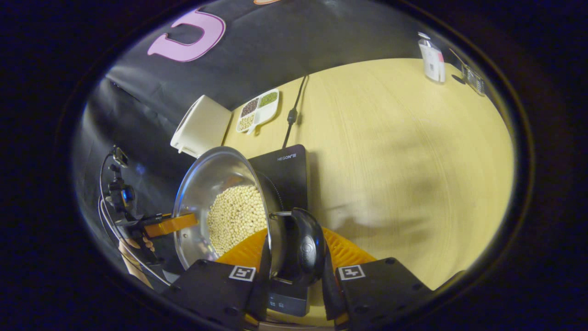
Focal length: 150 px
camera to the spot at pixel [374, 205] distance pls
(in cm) I'd say 13.6cm.
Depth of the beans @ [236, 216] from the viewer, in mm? The camera is 230mm from the beans @ [236, 216].
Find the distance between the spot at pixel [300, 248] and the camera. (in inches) 3.6in from the camera.
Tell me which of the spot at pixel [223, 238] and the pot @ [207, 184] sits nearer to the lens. It's the spot at pixel [223, 238].
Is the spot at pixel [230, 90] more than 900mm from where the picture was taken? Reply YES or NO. NO.
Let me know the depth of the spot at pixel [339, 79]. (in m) The spot at pixel [339, 79] sits about 0.227m away.
